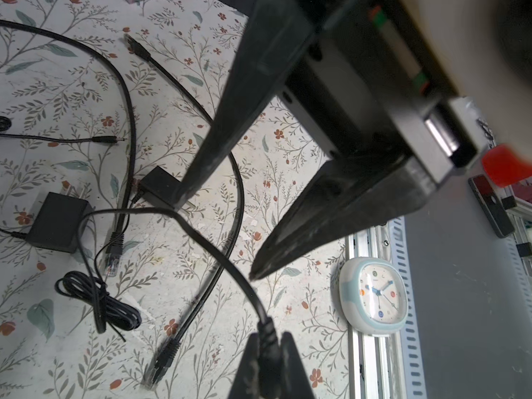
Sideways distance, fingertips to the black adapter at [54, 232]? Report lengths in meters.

left: 0.202

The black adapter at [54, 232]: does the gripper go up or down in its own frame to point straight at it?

down

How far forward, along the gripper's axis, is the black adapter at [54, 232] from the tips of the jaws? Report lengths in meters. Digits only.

0.138

